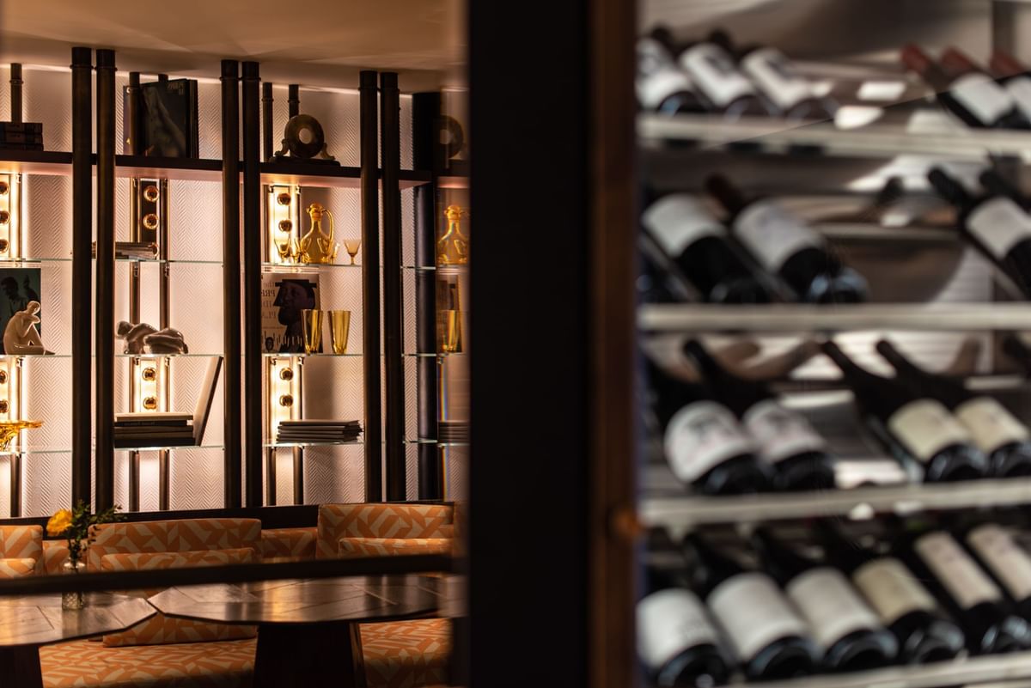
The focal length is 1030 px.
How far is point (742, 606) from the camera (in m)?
1.101
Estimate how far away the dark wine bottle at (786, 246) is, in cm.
114.2
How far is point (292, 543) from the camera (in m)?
4.438
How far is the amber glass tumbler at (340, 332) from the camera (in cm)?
504.7
